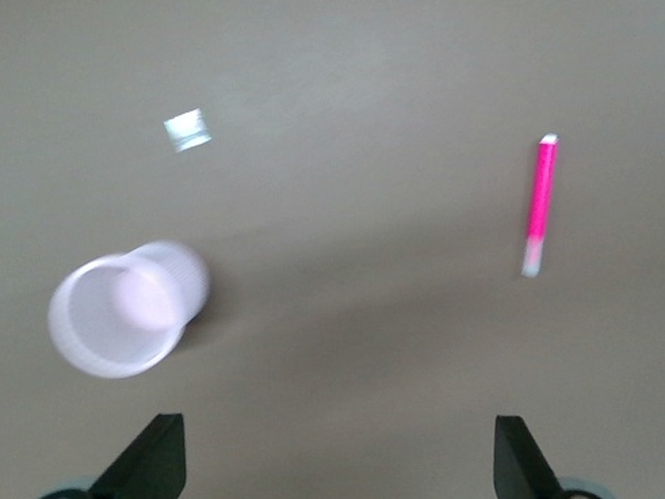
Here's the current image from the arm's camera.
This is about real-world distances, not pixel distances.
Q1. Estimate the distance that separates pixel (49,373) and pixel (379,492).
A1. 33.8 centimeters

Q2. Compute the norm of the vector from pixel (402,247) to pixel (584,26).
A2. 26.4 centimeters

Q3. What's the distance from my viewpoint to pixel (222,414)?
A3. 52.0 centimeters

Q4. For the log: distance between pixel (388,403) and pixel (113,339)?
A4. 25.7 centimeters

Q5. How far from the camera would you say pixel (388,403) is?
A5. 52.0 centimeters

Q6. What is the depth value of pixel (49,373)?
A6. 51.1 centimeters

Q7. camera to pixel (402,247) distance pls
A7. 49.2 centimeters

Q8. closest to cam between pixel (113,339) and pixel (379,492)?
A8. pixel (113,339)

